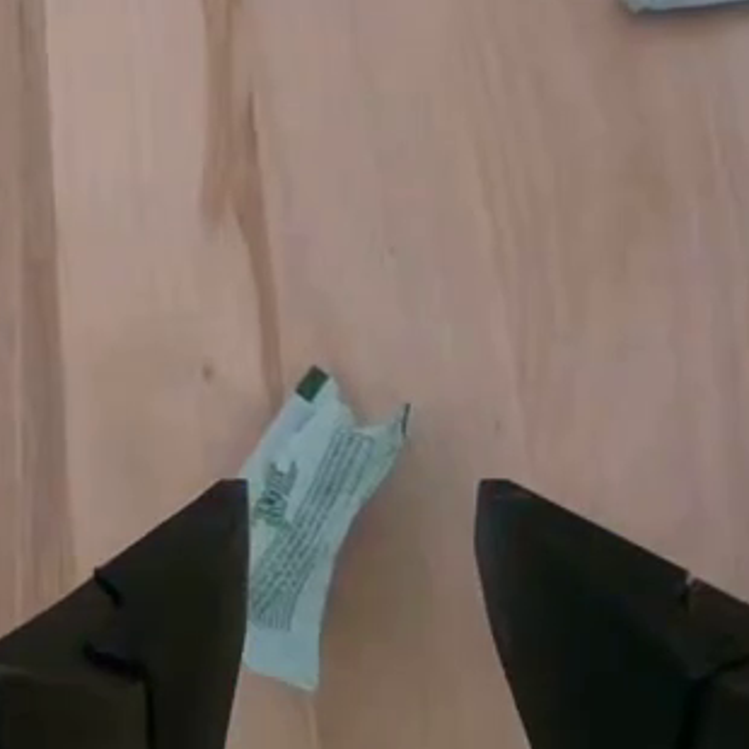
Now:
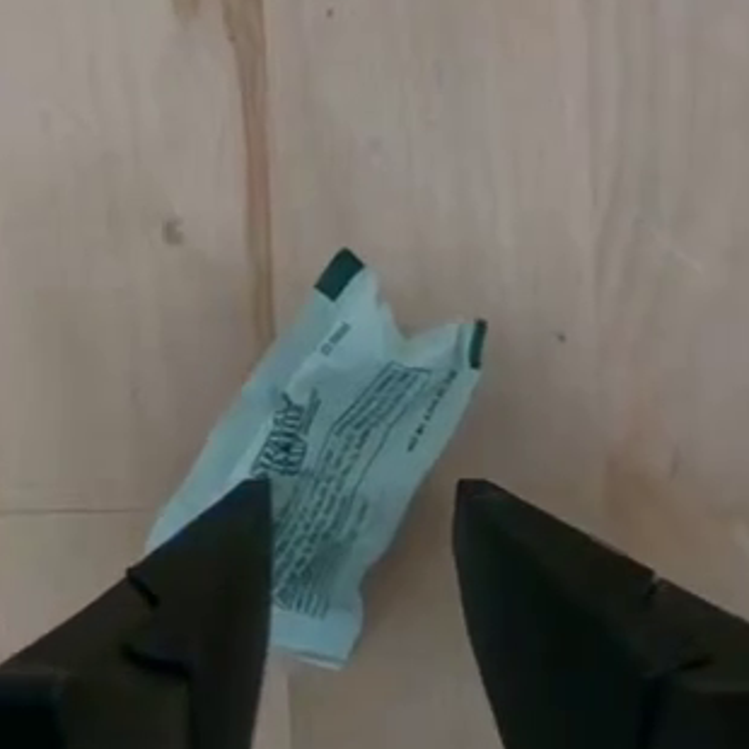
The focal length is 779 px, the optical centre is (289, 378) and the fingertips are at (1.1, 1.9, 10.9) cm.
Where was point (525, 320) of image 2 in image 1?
[468, 413]
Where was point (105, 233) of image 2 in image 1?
[159, 375]
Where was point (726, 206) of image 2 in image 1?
[602, 324]
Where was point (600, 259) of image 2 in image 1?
[519, 367]
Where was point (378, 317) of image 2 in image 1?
[340, 411]
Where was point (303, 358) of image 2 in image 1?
[285, 437]
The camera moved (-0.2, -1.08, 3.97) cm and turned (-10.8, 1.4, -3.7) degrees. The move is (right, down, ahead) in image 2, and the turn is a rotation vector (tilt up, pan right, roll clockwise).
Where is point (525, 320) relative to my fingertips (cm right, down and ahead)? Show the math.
Match in image 1: (468, 413)
Lens distortion: small
Corrected for the turn = (468, 413) rotated by (10.8, -1.4, 3.7) degrees = (451, 277)
Parallax in x = 451 − 525 = -74 px
Pixels from centre = 451 − 289 = 162 px
Depth = (focal length × move right − pixels from centre × move ahead) / parallax = (779 × (-0.2) − 162 × 3.97) / (-74) = (-155.8 − 643.14) / (-74) = -798.94 / (-74) = 10.8 cm
Right of the camera = (x − centre x) × depth / focal length = (525 − 289) × 10.8 / 779 = 3.3 cm
Down from the camera = (y − centre y) × depth / focal length = (320 − 378) × 10.8 / 779 = -0.8 cm
From the fingertips = (right, down, depth) − fingertips = (3.3, -0.8, 10.8) − (1.1, 1.9, 10.9) = (2.2, -2.7, -0.1) cm
Between the fingers? no
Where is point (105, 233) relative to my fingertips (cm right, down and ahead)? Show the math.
Match in image 1: (159, 375)
Lens distortion: small
Corrected for the turn = (159, 375) rotated by (10.8, -1.4, 3.7) degrees = (142, 217)
Parallax in x = 142 − 105 = 37 px
Pixels from centre = 142 − 289 = -147 px
Depth = (focal length × move right − pixels from centre × move ahead) / parallax = (779 × (-0.2) − (-147) × 3.97) / 37 = (-155.8 − (-583.59)) / 37 = 427.79 / 37 = 11.6 cm
Right of the camera = (x − centre x) × depth / focal length = (105 − 289) × 11.6 / 779 = -2.7 cm
Down from the camera = (y − centre y) × depth / focal length = (233 − 378) × 11.6 / 779 = -2.2 cm
From the fingertips = (right, down, depth) − fingertips = (-2.7, -2.2, 11.6) − (1.1, 1.9, 10.9) = (-3.8, -4.1, 0.7) cm
Between the fingers? no
